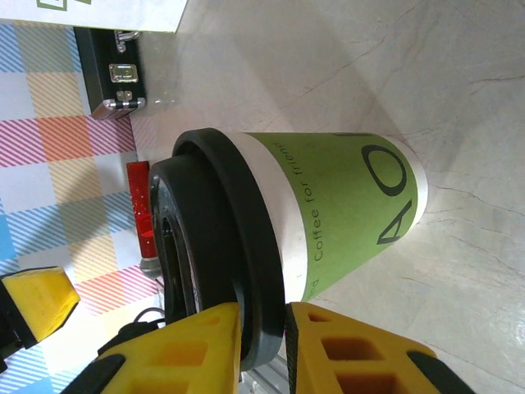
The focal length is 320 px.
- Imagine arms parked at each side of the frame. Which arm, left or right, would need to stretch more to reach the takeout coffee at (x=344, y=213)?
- left
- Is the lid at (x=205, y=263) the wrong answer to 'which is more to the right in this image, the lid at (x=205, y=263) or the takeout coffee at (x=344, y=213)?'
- yes
